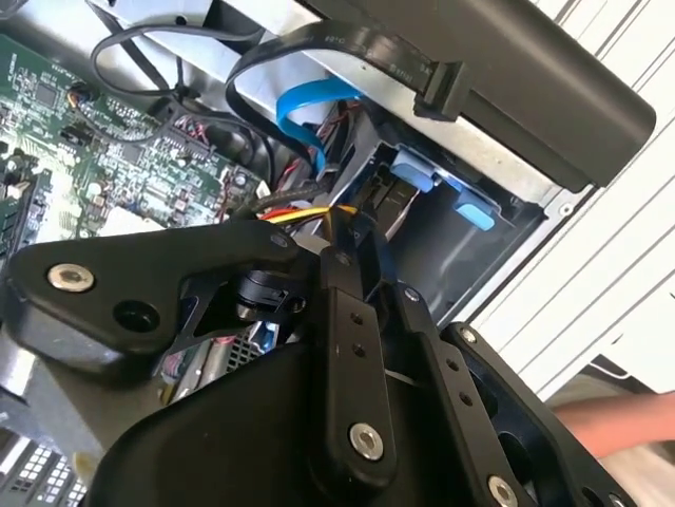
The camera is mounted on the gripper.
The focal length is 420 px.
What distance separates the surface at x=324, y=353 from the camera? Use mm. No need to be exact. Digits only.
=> 80
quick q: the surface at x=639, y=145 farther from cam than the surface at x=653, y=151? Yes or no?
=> No
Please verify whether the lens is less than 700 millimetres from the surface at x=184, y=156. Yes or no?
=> Yes
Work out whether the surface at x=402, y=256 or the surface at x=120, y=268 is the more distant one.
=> surface at x=402, y=256
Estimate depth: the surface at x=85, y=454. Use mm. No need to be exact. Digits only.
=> 60
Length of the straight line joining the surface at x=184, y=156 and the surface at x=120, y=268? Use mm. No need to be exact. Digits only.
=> 233
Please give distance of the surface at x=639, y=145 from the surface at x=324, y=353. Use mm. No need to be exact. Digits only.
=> 136
